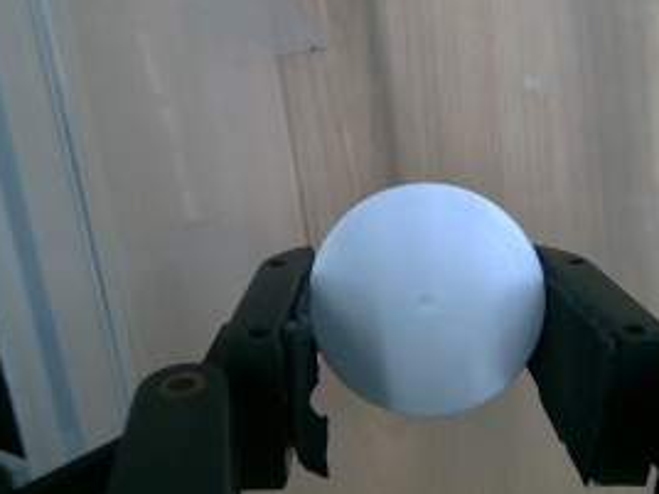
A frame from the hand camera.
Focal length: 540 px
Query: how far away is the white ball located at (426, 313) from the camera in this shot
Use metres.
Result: Around 0.09 metres
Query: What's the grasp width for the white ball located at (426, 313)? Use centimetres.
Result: Around 4 centimetres
